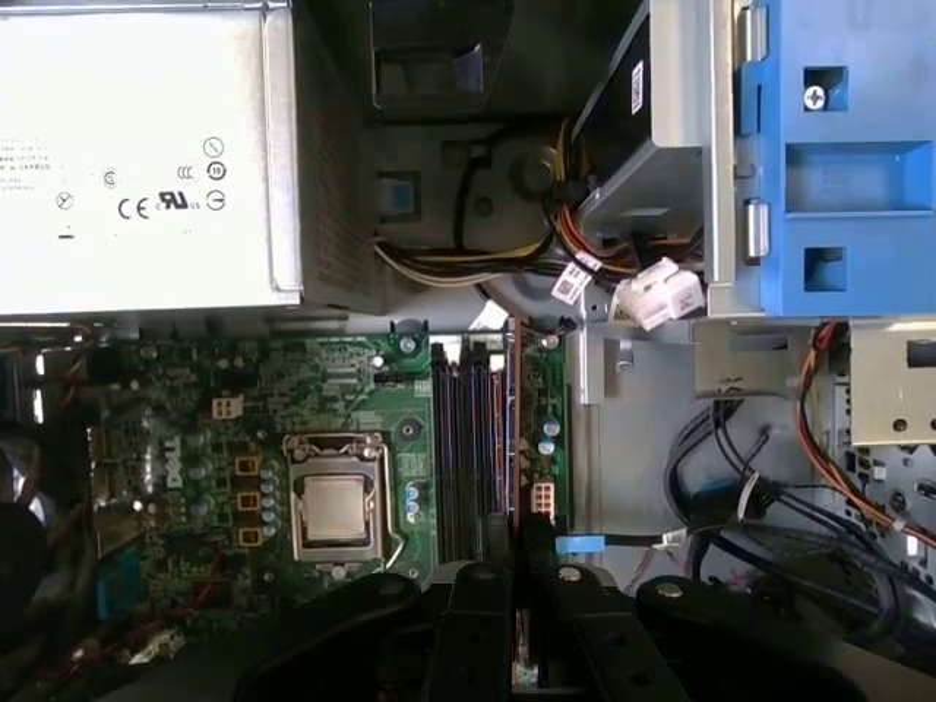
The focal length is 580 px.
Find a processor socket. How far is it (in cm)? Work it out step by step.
Location: (340, 471)
Endpoints: (335, 435), (335, 562)
Apparent size = 562 - 435 = 127 px
Real size ≈ 6.5 cm
Distance from the camera = focal length · real size / apparent size = 580 · 6.5 / 127 = 29.7 cm
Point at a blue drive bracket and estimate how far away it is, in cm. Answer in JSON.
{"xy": [837, 106], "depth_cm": 14.0}
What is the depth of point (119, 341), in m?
0.292
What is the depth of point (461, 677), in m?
0.077
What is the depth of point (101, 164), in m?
0.148
